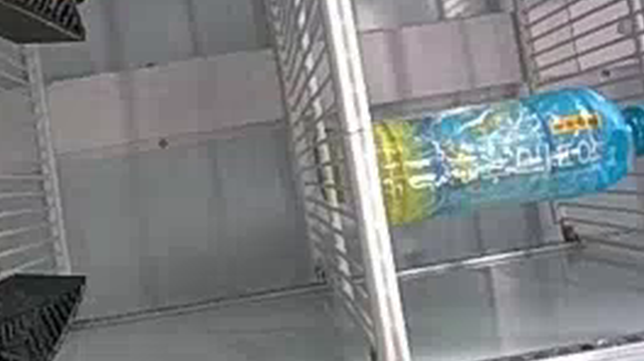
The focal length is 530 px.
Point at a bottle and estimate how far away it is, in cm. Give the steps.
Location: (545, 147)
Edges: (524, 99), (540, 197)
Apparent size = √((540 − 524)² + (197 − 99)²) = 99 px
Physical size ≈ 6.0 cm
Distance from the camera = focal length × physical size ÷ apparent size = 530 × 6.0 ÷ 99 = 32.1 cm
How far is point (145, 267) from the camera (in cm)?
60.7
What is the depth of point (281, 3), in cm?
59.1
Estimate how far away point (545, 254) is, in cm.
56.4
